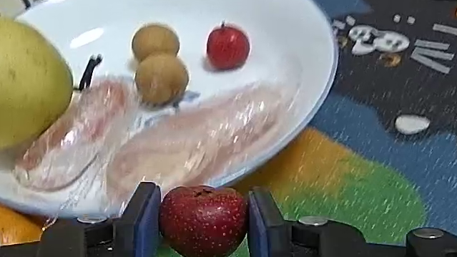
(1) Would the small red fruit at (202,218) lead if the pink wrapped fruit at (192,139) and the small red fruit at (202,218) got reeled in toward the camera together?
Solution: yes
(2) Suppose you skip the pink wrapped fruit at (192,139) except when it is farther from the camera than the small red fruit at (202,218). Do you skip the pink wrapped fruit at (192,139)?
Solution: no
